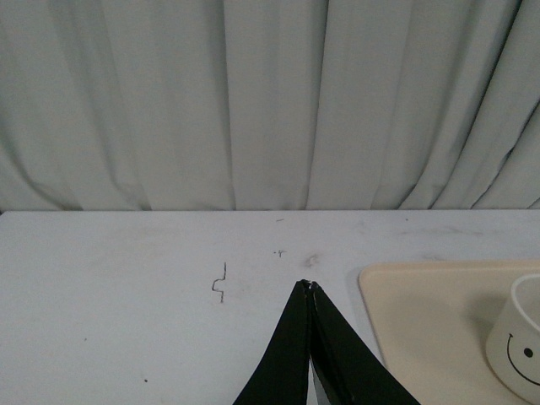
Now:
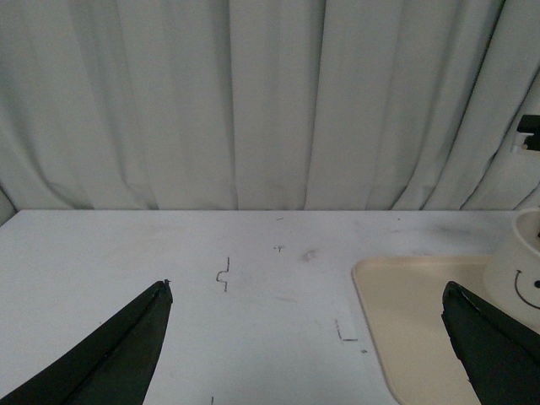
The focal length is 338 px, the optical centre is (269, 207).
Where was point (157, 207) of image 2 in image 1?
[149, 207]
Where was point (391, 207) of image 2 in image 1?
[398, 207]
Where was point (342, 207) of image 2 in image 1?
[347, 207]
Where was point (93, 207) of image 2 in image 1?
[81, 207]
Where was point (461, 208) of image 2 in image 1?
[472, 207]
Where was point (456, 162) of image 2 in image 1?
[470, 159]
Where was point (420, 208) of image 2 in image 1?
[429, 208]
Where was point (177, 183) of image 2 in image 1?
[170, 183]
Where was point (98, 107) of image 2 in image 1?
[81, 102]
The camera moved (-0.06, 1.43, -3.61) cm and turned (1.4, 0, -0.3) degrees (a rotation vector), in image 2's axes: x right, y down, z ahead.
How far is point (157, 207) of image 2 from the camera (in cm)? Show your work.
Match in image 1: (149, 207)
Lens distortion: small
Without the rotation = (149, 207) rotated by (-1.4, 0, 0.3) degrees = (149, 215)
Parallax in x = 149 - 157 = -8 px, too small to triangulate
Estimated depth ≈ 59.7 cm
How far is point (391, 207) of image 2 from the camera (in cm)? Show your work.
Match in image 1: (398, 207)
Lens distortion: small
Without the rotation = (398, 207) rotated by (-1.4, 0, 0.3) degrees = (398, 216)
Parallax in y = 216 - 207 = 9 px, too small to triangulate
Estimated depth ≈ 60.3 cm
